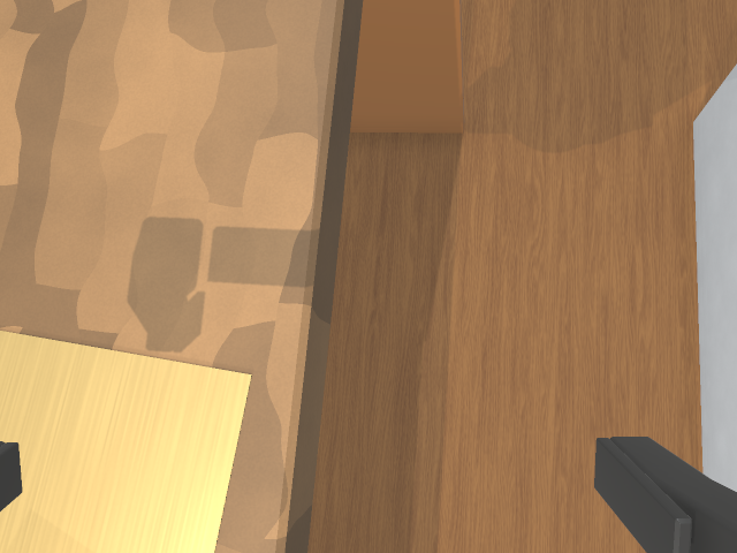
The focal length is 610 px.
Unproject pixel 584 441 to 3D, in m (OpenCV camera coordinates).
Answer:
(0.307, 0.235, 0.869)

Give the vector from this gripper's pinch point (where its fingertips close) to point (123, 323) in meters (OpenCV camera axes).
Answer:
(-0.062, -0.021, 0.068)

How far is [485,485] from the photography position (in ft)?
2.880

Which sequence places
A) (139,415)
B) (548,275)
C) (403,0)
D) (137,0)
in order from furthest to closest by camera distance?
(548,275), (403,0), (137,0), (139,415)

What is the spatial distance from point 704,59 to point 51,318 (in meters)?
1.062

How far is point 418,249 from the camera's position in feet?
3.192

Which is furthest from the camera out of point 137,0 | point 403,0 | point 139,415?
point 403,0

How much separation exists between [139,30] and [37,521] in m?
0.156

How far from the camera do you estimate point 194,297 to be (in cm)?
18.0

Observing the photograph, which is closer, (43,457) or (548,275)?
(43,457)

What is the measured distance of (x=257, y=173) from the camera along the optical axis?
0.610 ft

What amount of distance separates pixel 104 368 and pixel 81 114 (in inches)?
3.34

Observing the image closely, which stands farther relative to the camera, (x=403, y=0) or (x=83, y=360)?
(x=403, y=0)

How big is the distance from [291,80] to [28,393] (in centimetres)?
12.4

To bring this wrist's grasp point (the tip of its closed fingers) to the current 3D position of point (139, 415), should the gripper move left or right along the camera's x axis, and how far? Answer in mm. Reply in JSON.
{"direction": "left", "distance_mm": 54}

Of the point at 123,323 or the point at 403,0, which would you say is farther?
the point at 403,0

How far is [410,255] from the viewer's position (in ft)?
3.192

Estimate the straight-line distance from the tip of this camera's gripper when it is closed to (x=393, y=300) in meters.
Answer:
0.849

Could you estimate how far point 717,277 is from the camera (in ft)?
2.680

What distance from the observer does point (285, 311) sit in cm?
17.5

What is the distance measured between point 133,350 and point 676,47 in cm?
105.0

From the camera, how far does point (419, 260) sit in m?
0.968

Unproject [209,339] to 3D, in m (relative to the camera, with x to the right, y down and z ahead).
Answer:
(-0.046, 0.018, 0.177)

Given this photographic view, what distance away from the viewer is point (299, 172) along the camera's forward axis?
0.603 feet

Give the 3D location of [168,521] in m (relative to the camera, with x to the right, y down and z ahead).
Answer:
(-0.054, 0.066, 0.166)

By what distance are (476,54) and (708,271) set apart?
503 millimetres
